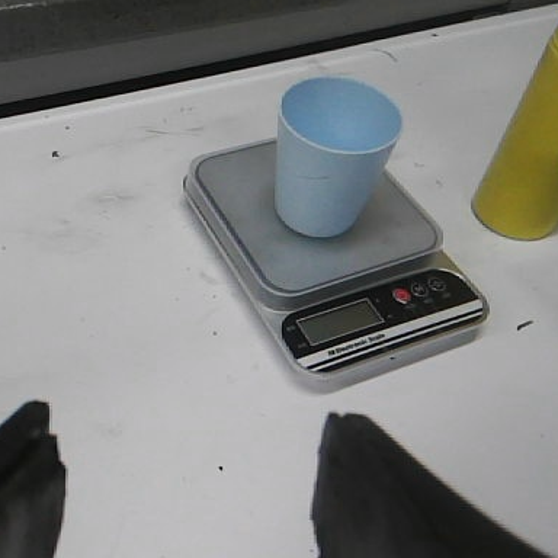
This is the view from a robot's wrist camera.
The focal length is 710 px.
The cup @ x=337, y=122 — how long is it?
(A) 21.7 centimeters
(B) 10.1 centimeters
(B)
